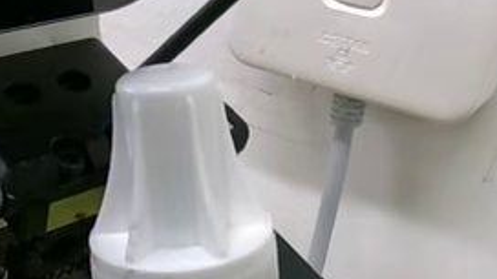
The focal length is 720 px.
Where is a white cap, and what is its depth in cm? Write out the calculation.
Pixel: (179, 243)
Endpoints: (92, 236), (267, 218)
Span in pixels = √((267 - 92)² + (236 - 218)²) = 176 px
Physical span ≈ 2.4 cm
Distance = focal length × physical span / span in pixels = 720 × 2.4 / 176 = 9.8 cm
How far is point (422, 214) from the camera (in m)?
0.278
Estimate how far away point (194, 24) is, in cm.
20.1
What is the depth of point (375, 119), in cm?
27.2
